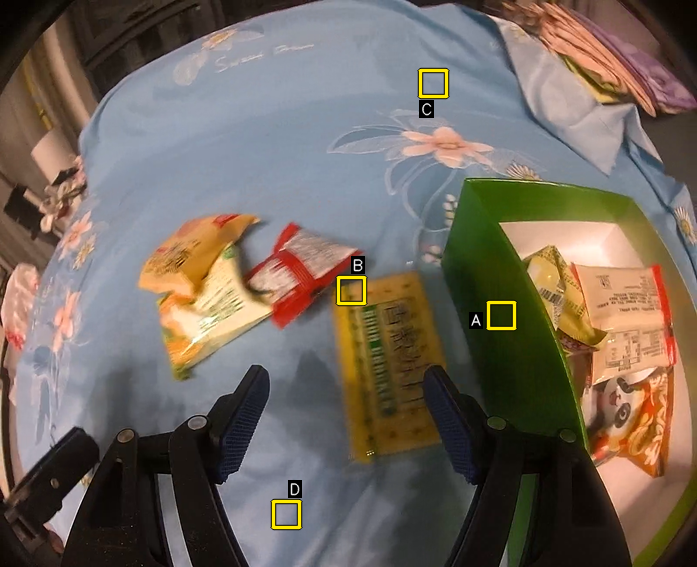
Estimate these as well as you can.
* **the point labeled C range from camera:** 33 cm.
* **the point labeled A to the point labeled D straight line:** 15 cm.
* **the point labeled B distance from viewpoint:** 17 cm.
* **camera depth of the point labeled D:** 11 cm.
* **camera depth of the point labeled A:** 11 cm.
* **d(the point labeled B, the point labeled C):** 42 cm.
